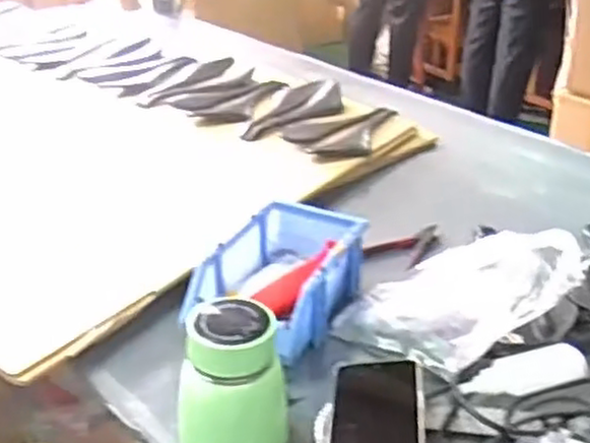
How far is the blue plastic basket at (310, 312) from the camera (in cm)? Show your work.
Edges: (345, 213), (285, 365)
Physical size ≈ 16.3 cm
Size in pixels = sqrt((345 - 285)^2 + (365 - 213)^2) = 163 px
Focal length ≈ 720 px
Depth = focal length * physical size / size in pixels = 720 * 16.3 / 163 = 72.0 cm
